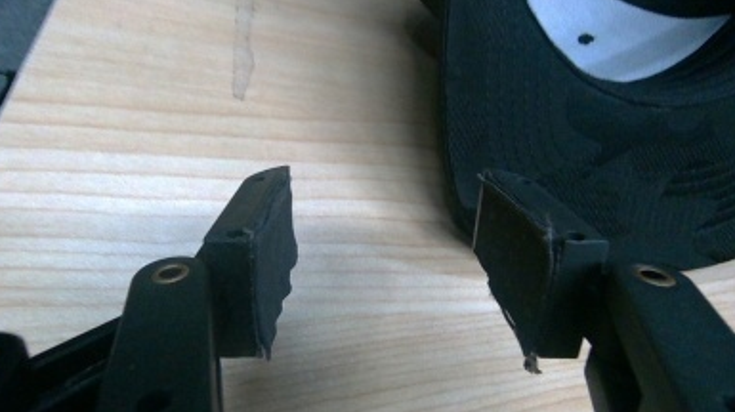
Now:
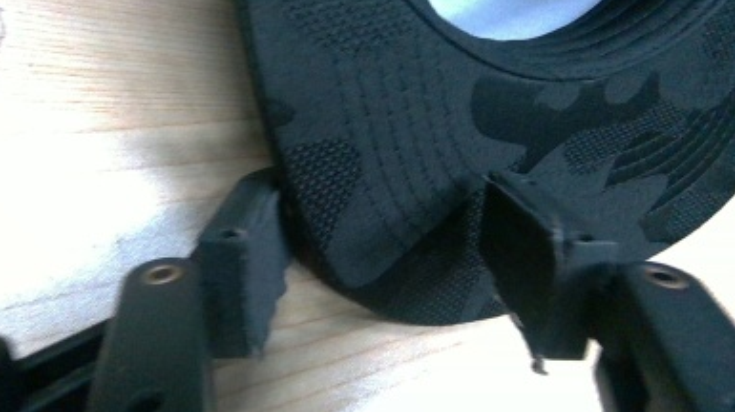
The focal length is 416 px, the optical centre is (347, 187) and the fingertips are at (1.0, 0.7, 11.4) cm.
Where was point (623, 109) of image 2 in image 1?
[682, 137]
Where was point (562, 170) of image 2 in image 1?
[627, 172]
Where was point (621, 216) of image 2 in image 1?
[672, 225]
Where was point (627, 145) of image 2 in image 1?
[683, 167]
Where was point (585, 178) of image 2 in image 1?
[645, 184]
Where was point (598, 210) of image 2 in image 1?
[653, 215]
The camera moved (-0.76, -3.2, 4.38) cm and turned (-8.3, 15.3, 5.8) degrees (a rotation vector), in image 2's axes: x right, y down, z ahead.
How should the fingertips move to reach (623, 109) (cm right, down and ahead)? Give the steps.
In image 1: (682, 137)
Lens distortion: small
Without the rotation = (682, 137) rotated by (8.3, -15.3, -5.8) degrees = (527, 62)
Disparity in x = 527 − 623 = -96 px
Pixels from centre = 527 − 347 = 180 px
Depth = (focal length × move right − pixels from centre × move ahead) ÷ disparity = (416 × (-0.76) − 180 × 4.38) ÷ (-96) = (-316.16 − 788.4) ÷ (-96) = -1104.56 ÷ (-96) = 11.5 cm
Right of the camera = (x − centre x) × depth ÷ focal length = (623 − 347) × 11.5 ÷ 416 = 7.6 cm
Down from the camera = (y − centre y) × depth ÷ focal length = (109 − 187) × 11.5 ÷ 416 = -2.2 cm
Offset = (right, down, depth) − fingertips = (7.6, -2.2, 11.5) − (1.0, 0.7, 11.4) = (6.6, -2.9, 0.1) cm
If I closed now, would that point be between the fingertips? no
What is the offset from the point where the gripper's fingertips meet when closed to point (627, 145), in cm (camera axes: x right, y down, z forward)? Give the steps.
In image 1: (683, 167)
Lens distortion: small
Without the rotation = (683, 167) rotated by (8.3, -15.3, -5.8) degrees = (528, 89)
Disparity in x = 528 − 627 = -99 px
Pixels from centre = 528 − 347 = 181 px
Depth = (focal length × move right − pixels from centre × move ahead) ÷ disparity = (416 × (-0.76) − 181 × 4.38) ÷ (-99) = (-316.16 − 792.78) ÷ (-99) = -1108.94 ÷ (-99) = 11.2 cm
Right of the camera = (x − centre x) × depth ÷ focal length = (627 − 347) × 11.2 ÷ 416 = 7.5 cm
Down from the camera = (y − centre y) × depth ÷ focal length = (145 − 187) × 11.2 ÷ 416 = -1.1 cm
Offset = (right, down, depth) − fingertips = (7.5, -1.1, 11.2) − (1.0, 0.7, 11.4) = (6.5, -1.8, -0.2) cm
If I closed now, would that point be between the fingertips? no
